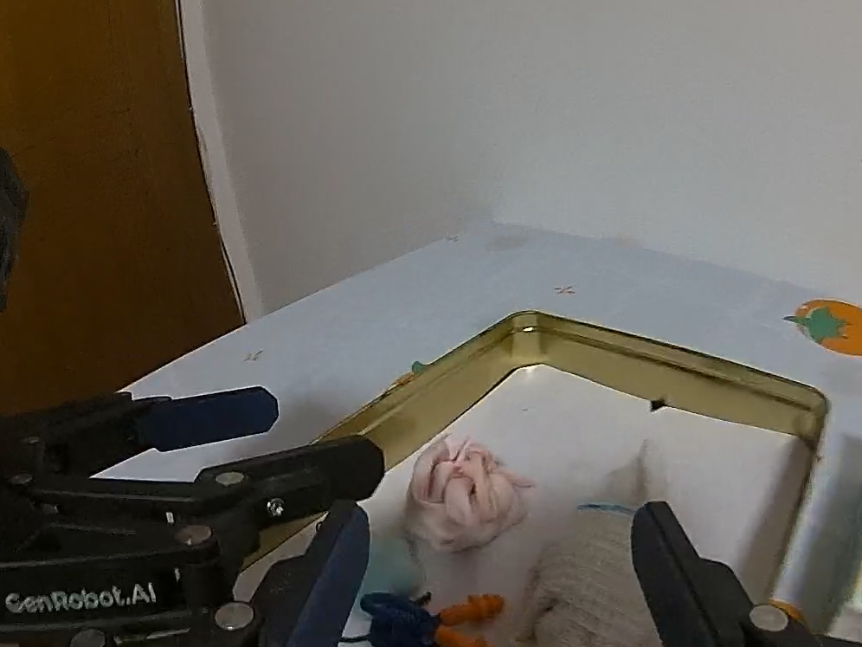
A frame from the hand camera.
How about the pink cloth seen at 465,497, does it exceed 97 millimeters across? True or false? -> False
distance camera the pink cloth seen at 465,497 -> 0.210 meters
